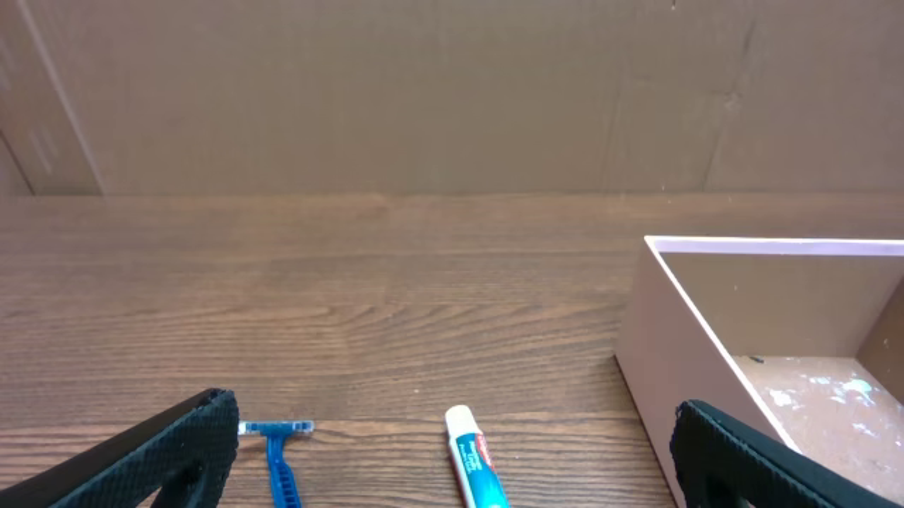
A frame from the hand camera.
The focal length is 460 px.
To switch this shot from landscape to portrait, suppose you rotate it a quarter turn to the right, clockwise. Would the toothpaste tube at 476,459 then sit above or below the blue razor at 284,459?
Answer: Below.
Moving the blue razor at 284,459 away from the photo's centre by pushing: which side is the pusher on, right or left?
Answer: Right.
